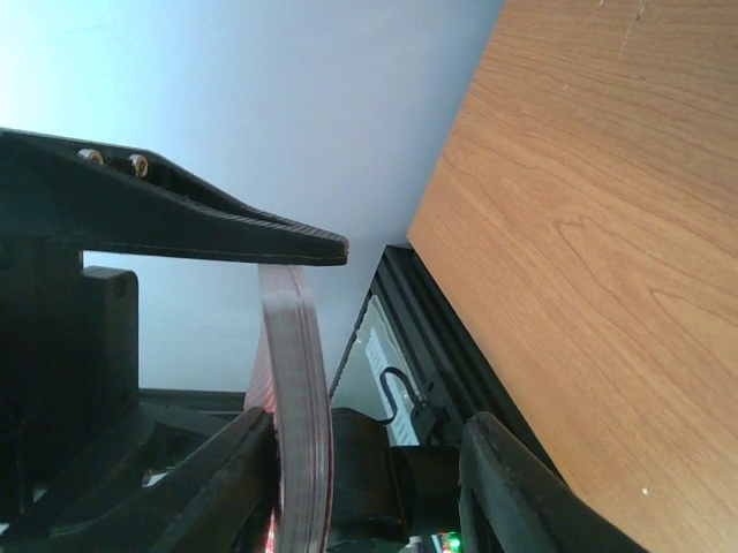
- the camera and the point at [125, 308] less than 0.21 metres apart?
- Yes.
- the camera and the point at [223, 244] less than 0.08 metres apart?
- No.
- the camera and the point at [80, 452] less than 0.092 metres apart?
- No.
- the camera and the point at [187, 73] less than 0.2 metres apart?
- No.
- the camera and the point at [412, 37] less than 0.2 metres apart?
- No.
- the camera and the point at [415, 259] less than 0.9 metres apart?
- Yes.
